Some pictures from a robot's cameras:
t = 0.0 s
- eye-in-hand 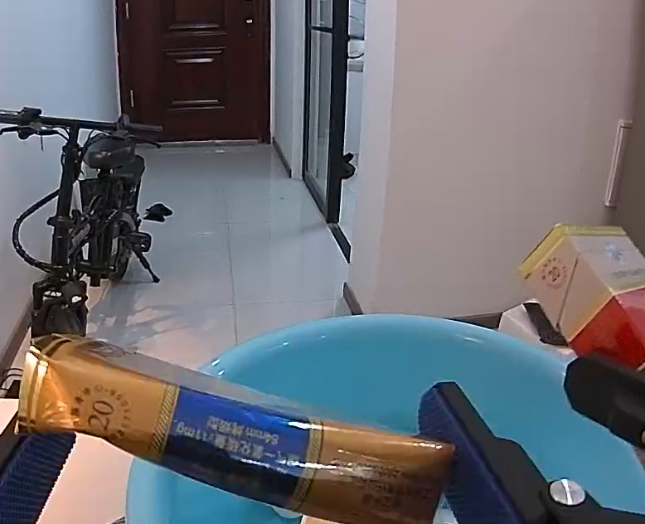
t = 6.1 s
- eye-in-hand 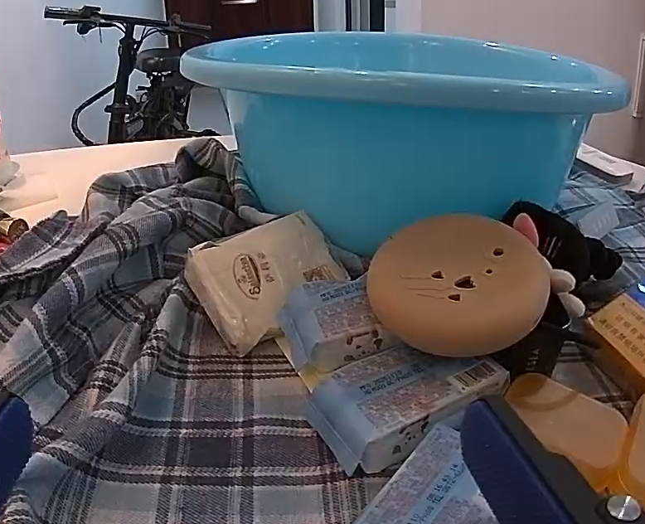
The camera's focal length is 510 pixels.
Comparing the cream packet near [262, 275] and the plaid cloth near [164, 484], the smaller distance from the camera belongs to the plaid cloth.
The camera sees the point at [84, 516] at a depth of 0.5 feet.
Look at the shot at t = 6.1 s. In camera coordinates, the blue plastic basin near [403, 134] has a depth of 0.7 feet.
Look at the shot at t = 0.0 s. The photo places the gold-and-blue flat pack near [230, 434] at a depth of 0.3 feet.
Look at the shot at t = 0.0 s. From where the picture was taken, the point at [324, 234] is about 8.4 feet away.
